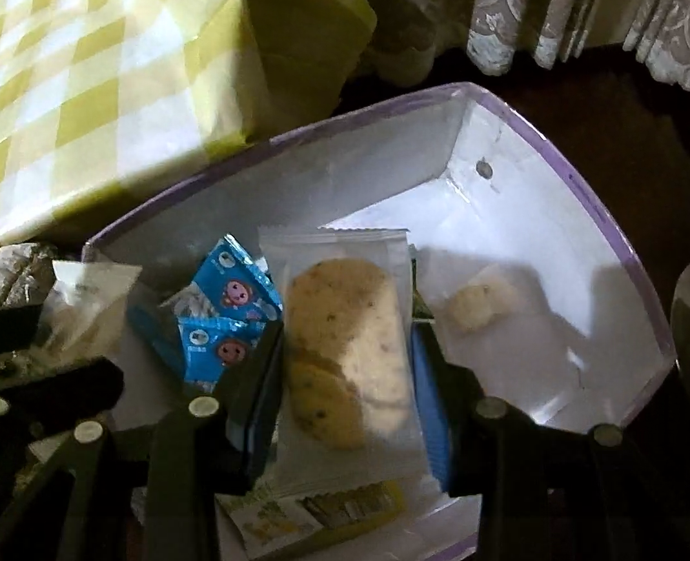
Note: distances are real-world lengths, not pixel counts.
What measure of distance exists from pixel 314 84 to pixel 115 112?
0.887 ft

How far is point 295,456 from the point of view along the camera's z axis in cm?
10.7

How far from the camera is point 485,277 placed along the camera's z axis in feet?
1.043

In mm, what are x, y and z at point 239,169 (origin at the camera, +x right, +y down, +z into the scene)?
(-68, -70, 241)

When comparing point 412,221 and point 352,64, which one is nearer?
point 412,221

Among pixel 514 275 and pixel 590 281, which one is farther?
pixel 514 275

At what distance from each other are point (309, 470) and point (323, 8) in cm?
41.9

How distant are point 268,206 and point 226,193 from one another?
4.1 centimetres

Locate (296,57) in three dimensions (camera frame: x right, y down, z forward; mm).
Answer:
(-55, -246, 392)

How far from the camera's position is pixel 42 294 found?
0.196 metres

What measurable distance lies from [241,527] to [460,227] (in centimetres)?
29.9

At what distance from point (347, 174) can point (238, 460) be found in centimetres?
25.3

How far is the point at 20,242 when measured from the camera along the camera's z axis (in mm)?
207

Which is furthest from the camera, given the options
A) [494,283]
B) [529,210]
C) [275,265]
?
[494,283]

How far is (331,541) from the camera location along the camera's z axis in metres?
0.237

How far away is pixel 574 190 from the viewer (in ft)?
0.755

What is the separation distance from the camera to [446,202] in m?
0.350

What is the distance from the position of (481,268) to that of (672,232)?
97.6cm

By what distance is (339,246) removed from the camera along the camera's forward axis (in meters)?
0.131

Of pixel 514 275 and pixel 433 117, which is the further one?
pixel 514 275

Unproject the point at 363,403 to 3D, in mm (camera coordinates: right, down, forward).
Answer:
(5, 35, 111)

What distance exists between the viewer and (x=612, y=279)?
22.6 centimetres

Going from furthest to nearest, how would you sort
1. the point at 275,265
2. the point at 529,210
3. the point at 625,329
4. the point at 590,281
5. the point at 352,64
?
the point at 352,64 → the point at 529,210 → the point at 590,281 → the point at 625,329 → the point at 275,265
